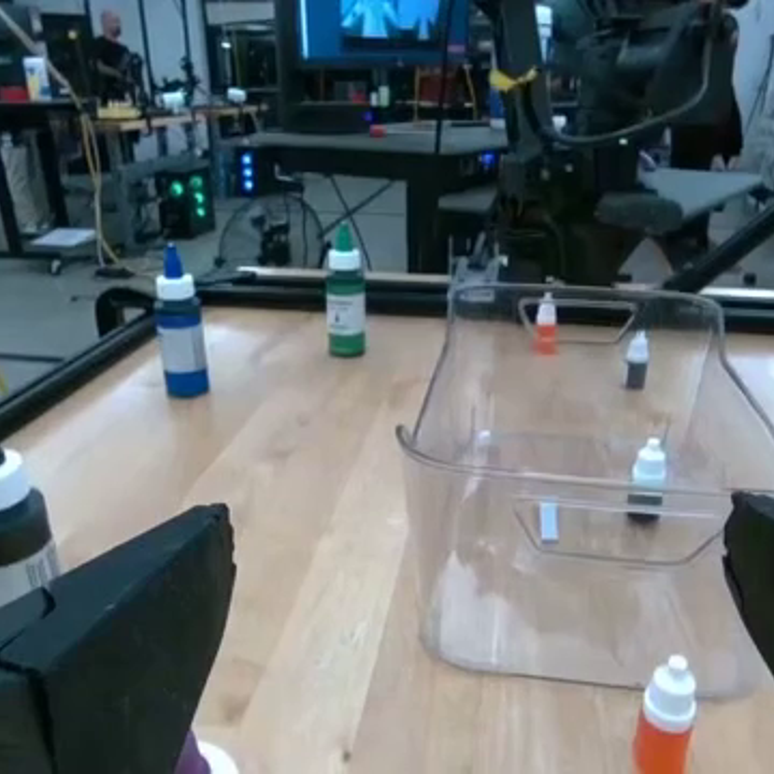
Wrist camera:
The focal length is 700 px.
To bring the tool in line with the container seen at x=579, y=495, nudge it right.
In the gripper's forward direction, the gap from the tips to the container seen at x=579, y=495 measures 12.8 cm.
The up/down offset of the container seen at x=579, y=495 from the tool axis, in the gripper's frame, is 6.5 cm down.
